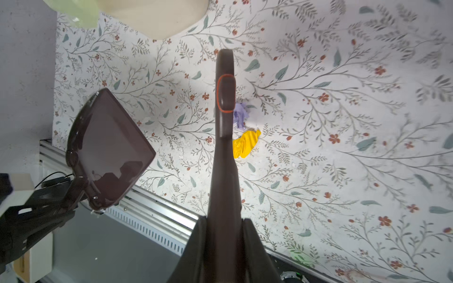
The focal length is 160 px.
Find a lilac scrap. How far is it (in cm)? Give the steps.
Location: (239, 114)
Opposite edges: (241, 103), (241, 129)
Span in pixels = 129 - 103 = 26 px
Physical span ≈ 5.4 cm
Depth = focal length · physical span / span in pixels = 160 · 5.4 / 26 = 33.2 cm
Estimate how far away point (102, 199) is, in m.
0.261
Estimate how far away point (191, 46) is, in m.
0.373
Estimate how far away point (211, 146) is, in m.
0.380
